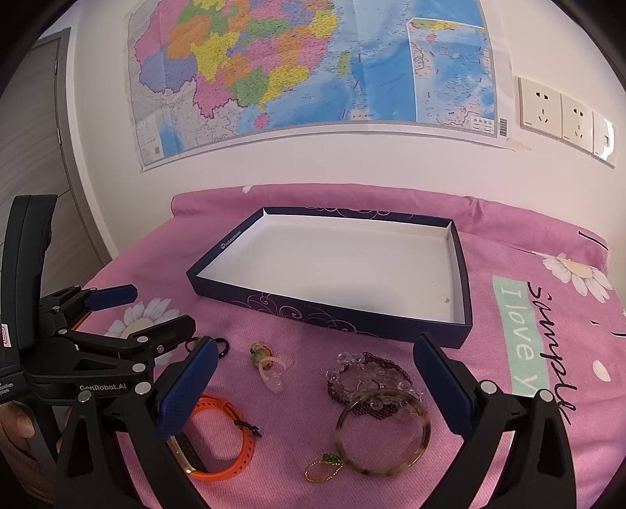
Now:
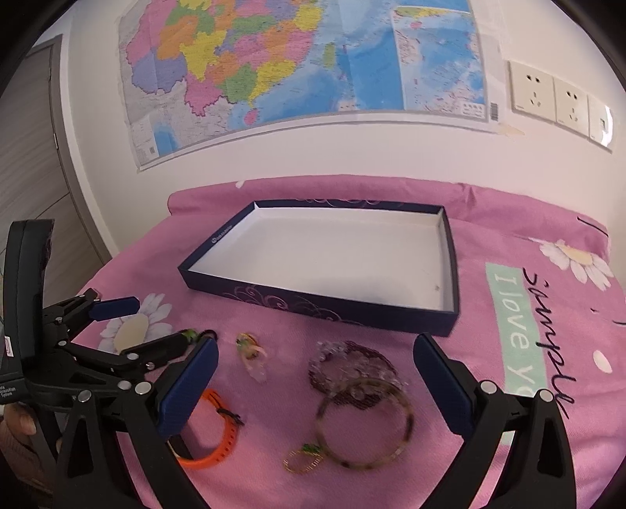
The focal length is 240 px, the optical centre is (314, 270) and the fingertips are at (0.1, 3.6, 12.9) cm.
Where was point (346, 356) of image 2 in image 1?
[364, 367]
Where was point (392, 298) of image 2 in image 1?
[404, 310]
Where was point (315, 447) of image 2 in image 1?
[335, 457]
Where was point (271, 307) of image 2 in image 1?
[285, 317]
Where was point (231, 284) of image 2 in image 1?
[242, 292]
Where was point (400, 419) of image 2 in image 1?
[416, 428]
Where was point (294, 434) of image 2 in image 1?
[313, 444]
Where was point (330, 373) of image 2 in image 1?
[348, 384]
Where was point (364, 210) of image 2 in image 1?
[374, 221]
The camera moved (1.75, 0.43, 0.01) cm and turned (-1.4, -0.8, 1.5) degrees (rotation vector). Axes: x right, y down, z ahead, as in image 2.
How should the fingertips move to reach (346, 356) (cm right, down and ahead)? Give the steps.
In image 1: (364, 367)
Lens distortion: too large to triangulate
Depth ~ 16.4 cm
Right of the camera ~ 2.3 cm
Down from the camera ~ 6.2 cm
Offset = (right, down, depth) - fingertips = (2.3, 6.2, 16.4) - (0.1, 3.6, 12.9) = (2.2, 2.6, 3.5) cm
Would closing now pinch that exact spot? no
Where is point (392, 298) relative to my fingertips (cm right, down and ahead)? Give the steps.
In image 1: (404, 310)
Lens distortion: too large to triangulate
Depth ~ 21.3 cm
Right of the camera ~ 7.2 cm
Down from the camera ~ 2.6 cm
Offset = (right, down, depth) - fingertips = (7.2, 2.6, 21.3) - (0.1, 3.6, 12.9) = (7.1, -1.0, 8.4) cm
Would closing now pinch that exact spot? no
